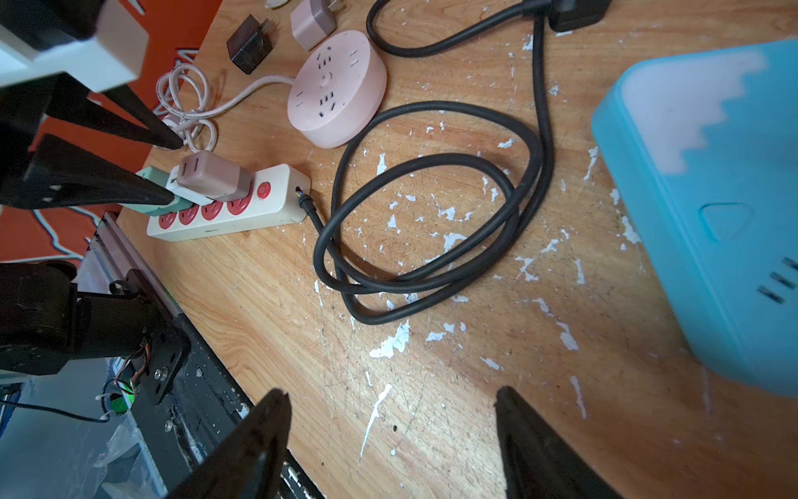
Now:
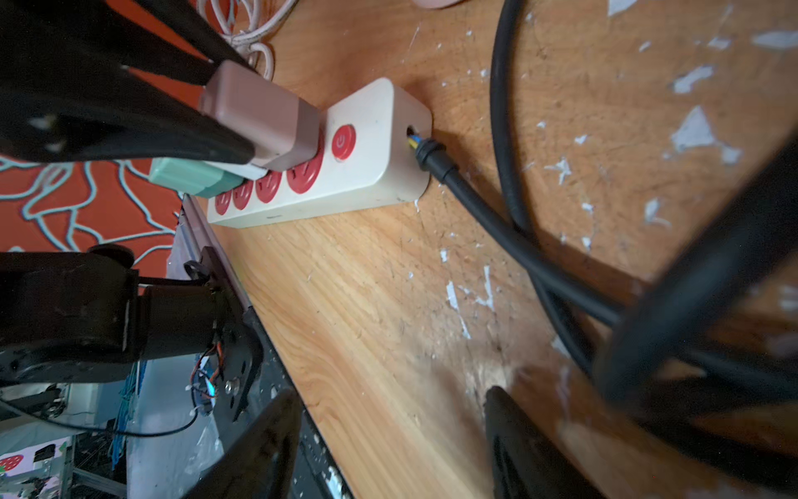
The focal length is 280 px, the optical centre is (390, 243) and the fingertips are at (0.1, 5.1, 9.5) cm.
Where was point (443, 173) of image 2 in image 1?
[308, 210]
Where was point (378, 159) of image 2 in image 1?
[280, 200]
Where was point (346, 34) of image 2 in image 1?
[272, 138]
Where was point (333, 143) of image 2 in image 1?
[258, 190]
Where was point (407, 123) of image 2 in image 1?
[296, 185]
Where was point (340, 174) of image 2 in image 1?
[260, 205]
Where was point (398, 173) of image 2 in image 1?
[291, 207]
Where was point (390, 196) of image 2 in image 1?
[287, 219]
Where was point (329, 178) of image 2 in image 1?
[254, 207]
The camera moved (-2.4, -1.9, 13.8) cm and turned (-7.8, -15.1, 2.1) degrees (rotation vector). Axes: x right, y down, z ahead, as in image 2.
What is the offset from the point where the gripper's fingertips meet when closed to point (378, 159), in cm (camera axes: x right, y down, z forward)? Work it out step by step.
Same point in image 1: (280, 200)
Lens distortion: small, but non-square pixels can throw off triangulation
Depth ≈ 11.5 cm
Right of the camera ≈ -0.5 cm
Down from the camera ≈ -3.2 cm
Offset = (right, down, depth) - fingertips = (-0.5, -3.2, 11.5) - (0.1, 5.1, 9.5) = (-0.6, -8.3, 2.0) cm
Between the fingers? no
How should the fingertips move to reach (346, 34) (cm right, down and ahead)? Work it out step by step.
Same point in image 1: (272, 138)
Lens distortion: small
Without the rotation = (272, 138) rotated by (7.8, 15.1, -2.1) degrees = (343, 105)
Parallax in y = 105 - 34 = 71 px
Pixels from centre = 105 - 243 = -138 px
Depth = (focal length · move down - pixels from centre · move ahead) / parallax = (280 · (-1.9) - (-138) · 13.8) / 71 = (-532 - (-1904.4)) / 71 = 1372.4 / 71 = 19.3 cm
Right of the camera ≈ -3.0 cm
Down from the camera ≈ -13.4 cm
Offset = (right, down, depth) - fingertips = (-3.0, -13.4, 19.3) - (0.1, 5.1, 9.5) = (-3.1, -18.5, 9.8) cm
Between the fingers? no
